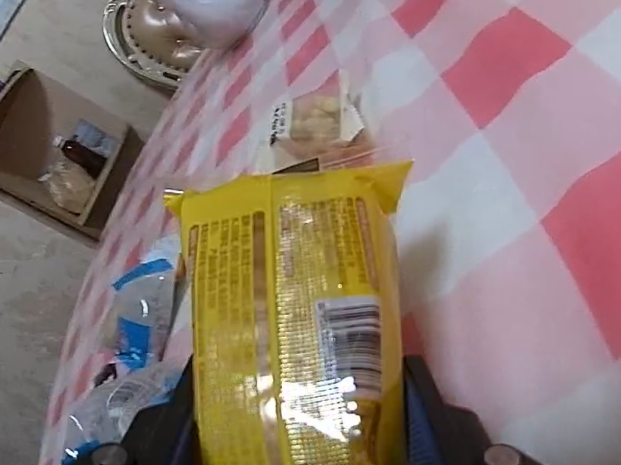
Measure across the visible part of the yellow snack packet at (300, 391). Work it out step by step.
Physical span ≈ 4.8 cm
Endpoints: (195, 396), (402, 387)
Apparent span = √((402 − 195)² + (396 − 387)²) = 207 px
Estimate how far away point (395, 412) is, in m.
0.11
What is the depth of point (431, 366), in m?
0.16
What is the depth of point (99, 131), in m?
1.28
